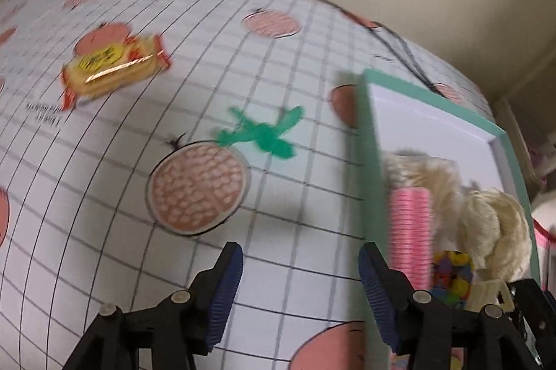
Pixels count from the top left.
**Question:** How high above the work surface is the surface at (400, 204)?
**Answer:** Measured up from the work surface, the surface at (400, 204) is at 4.2 cm.

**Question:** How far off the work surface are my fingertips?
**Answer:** The fingertips are 2.1 cm off the work surface.

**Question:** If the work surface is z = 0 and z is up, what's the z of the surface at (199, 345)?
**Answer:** Measured up from the work surface, the surface at (199, 345) is at 6.6 cm.

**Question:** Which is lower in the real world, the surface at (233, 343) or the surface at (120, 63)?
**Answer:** The one that's lower is the surface at (233, 343).

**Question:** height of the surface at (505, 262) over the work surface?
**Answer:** Measured up from the work surface, the surface at (505, 262) is at 3.5 cm.

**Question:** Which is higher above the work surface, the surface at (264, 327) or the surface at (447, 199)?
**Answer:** Of the surface at (264, 327) and the surface at (447, 199), the surface at (447, 199) is higher.

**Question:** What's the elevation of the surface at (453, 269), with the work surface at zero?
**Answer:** The surface at (453, 269) is 3.5 cm above the work surface.

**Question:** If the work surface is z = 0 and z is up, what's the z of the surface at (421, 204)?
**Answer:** Relative to the work surface, the height of the surface at (421, 204) is 4.7 cm.

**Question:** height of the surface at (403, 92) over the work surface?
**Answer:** Relative to the work surface, the height of the surface at (403, 92) is 2.1 cm.

